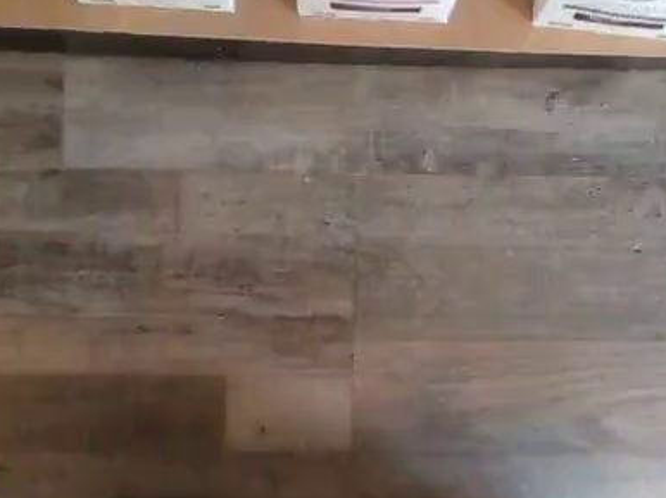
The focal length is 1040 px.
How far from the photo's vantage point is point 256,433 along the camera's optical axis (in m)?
0.88

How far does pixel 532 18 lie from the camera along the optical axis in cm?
83.7

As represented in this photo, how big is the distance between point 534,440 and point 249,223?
12.10 inches

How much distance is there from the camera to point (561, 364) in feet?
2.90

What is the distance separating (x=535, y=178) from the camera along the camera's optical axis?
89.8cm

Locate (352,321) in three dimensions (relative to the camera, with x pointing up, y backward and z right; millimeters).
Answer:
(-62, -887, 17)

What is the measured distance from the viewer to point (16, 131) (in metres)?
0.90

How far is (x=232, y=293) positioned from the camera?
0.89m

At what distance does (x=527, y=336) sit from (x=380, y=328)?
0.13 m

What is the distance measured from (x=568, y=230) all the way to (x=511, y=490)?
0.754 feet

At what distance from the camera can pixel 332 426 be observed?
0.88 metres

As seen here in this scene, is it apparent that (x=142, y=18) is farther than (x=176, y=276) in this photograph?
No

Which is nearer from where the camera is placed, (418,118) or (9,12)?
(9,12)

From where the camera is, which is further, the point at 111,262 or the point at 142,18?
the point at 111,262

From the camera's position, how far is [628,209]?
896 millimetres

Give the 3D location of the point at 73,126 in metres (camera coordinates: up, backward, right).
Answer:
(0.103, -0.902, -0.219)

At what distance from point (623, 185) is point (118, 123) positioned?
438 millimetres

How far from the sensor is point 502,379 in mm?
884

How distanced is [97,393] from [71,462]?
0.06 metres

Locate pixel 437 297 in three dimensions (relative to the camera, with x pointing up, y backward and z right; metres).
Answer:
(-0.041, -0.889, 0.090)

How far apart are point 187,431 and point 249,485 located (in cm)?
6.9
